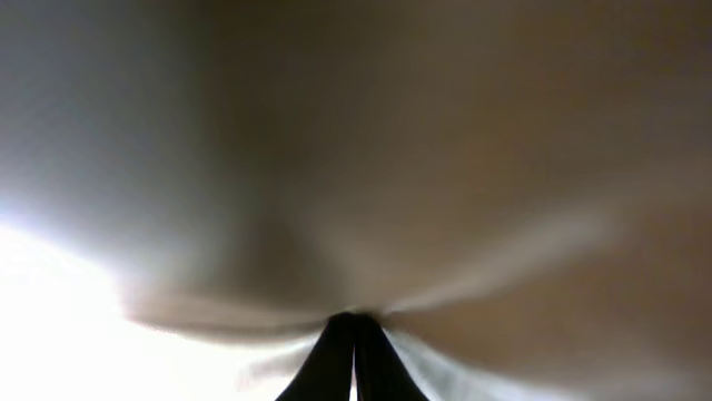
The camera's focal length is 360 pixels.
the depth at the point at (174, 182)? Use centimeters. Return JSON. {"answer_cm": 8.5}
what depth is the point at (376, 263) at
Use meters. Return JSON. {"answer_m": 0.094}
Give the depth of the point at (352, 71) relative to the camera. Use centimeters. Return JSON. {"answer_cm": 6.9}
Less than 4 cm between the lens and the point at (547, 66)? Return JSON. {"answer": false}
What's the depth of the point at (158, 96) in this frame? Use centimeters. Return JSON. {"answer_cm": 7.4}
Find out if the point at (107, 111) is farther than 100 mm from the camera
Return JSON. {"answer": false}
